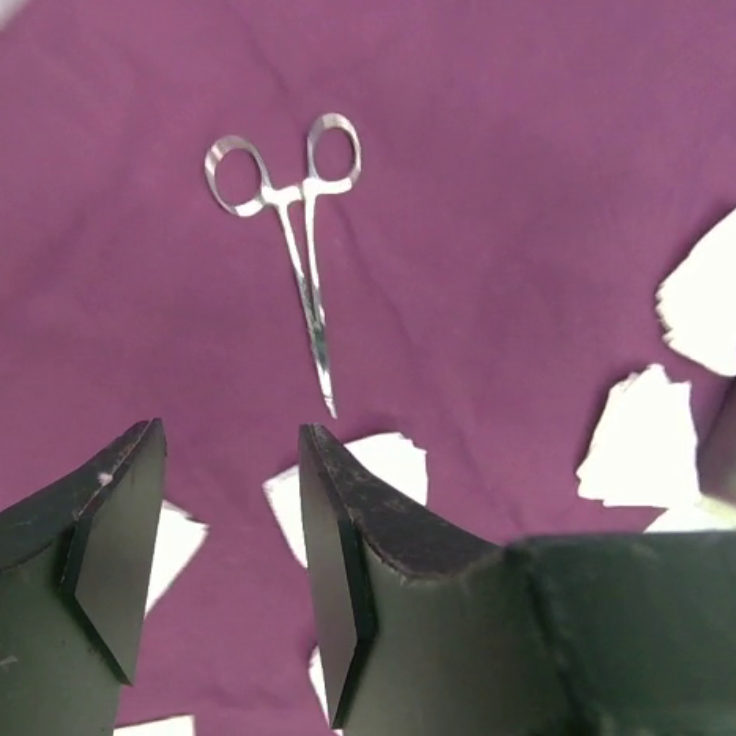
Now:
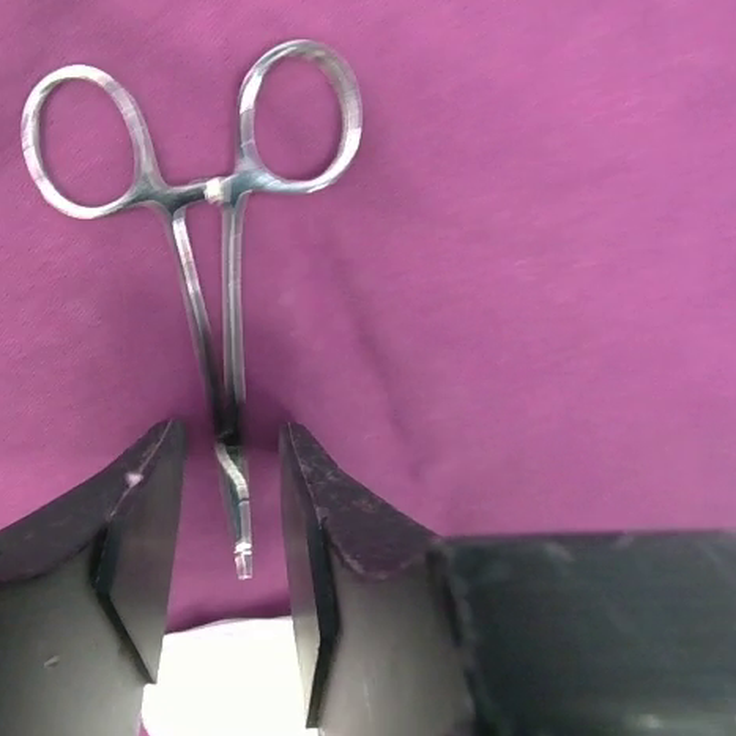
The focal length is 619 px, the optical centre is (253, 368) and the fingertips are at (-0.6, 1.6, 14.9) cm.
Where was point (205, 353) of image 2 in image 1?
[304, 293]
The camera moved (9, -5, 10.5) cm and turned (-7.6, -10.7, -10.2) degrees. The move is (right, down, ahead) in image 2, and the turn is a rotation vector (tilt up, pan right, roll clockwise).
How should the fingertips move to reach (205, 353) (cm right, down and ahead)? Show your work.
In image 1: (304, 293)
Lens distortion: small
Corrected for the turn = (304, 293) rotated by (7.6, 10.7, 10.2) degrees = (447, 225)
Shift in x = 447 − 205 = 242 px
Pixels from centre = 447 − 253 = 194 px
Depth = (focal length × move right − pixels from centre × move ahead) / shift = (619 × 9 − 194 × 10.5) / 242 = (5571 − 2037) / 242 = 3534 / 242 = 14.6 cm
Right of the camera = (x − centre x) × depth / focal length = (205 − 253) × 14.6 / 619 = -1.1 cm
Down from the camera = (y − centre y) × depth / focal length = (353 − 368) × 14.6 / 619 = -0.4 cm
Offset = (right, down, depth) − fingertips = (-1.1, -0.4, 14.6) − (-0.6, 1.6, 14.9) = (-0.5, -2.0, -0.3) cm
Between the fingers? maybe
